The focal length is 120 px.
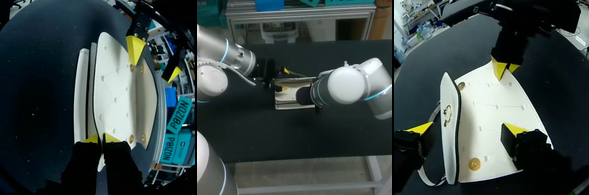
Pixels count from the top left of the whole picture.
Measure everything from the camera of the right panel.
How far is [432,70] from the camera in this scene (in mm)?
365

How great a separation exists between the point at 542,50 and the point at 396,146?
33.9cm

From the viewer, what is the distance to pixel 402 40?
3.143 meters

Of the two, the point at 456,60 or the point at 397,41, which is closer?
the point at 456,60

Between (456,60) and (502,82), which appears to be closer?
(502,82)

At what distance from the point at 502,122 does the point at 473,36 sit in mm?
376

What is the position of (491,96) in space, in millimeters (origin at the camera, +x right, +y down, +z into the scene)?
(0, -2, 195)

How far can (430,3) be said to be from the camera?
123.59 inches

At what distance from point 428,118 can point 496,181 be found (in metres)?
0.214

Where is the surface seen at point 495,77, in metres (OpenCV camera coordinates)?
(0.007, -0.035, 0.208)

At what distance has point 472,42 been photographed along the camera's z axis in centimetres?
38.5

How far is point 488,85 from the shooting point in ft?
0.680

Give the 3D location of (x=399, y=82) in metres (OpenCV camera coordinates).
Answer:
(-0.427, -0.059, 0.412)

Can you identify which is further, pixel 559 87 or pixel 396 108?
pixel 396 108

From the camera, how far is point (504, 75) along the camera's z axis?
0.657 feet

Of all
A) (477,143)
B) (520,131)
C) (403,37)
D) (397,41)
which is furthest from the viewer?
(403,37)

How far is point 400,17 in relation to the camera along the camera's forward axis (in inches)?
116.49

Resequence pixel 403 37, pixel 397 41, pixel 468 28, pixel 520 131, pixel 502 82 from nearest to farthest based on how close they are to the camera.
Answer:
pixel 520 131 → pixel 502 82 → pixel 468 28 → pixel 397 41 → pixel 403 37

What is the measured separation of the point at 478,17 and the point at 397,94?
1.882 ft

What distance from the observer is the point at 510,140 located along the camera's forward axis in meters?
0.096

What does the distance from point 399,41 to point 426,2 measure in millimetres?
2091

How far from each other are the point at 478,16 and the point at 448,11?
2.183ft

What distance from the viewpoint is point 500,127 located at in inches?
6.12
